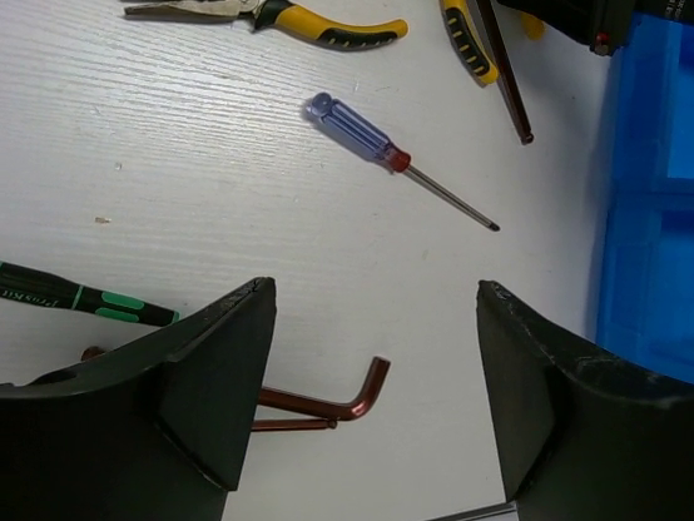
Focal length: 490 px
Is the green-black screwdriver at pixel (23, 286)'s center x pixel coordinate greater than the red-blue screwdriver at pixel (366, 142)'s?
No.
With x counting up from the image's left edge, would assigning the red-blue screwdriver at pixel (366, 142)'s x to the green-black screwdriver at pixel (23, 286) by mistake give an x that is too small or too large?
Too large.
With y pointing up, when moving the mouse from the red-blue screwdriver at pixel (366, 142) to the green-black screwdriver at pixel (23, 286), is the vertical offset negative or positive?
Negative.
